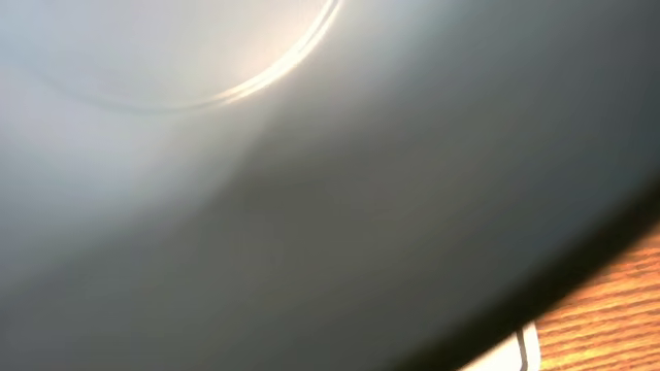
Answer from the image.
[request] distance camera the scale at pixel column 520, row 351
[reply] 10.0 cm.
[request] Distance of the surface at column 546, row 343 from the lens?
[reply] 11.6 cm.
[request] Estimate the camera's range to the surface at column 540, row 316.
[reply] 11.4 cm.
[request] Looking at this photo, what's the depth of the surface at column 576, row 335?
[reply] 11.5 cm.
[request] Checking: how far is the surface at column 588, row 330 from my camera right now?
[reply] 11.6 cm.
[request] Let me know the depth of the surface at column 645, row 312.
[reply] 11.6 cm.
